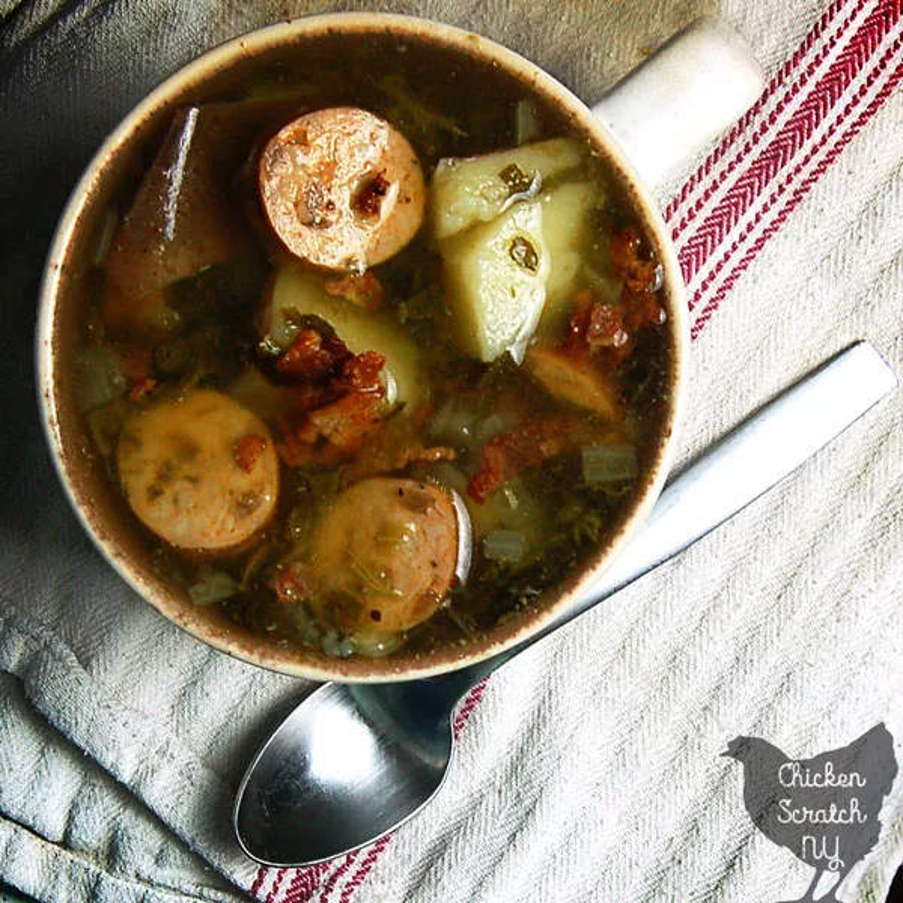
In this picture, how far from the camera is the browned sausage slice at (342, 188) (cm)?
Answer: 33.8 cm.
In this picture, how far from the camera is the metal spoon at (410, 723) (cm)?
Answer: 41.1 cm.
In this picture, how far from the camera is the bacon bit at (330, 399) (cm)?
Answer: 33.5 cm.
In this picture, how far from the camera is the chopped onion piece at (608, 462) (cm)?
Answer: 34.6 cm.
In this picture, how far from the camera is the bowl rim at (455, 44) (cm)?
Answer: 34.0 cm.
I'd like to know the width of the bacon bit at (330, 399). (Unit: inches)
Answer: About 0.6 in, judging by the image.
